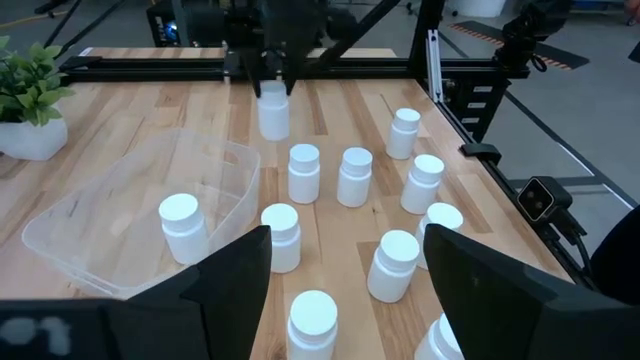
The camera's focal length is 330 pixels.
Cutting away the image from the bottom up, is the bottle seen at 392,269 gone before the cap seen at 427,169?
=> yes
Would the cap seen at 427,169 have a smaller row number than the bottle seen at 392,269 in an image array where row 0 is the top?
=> yes
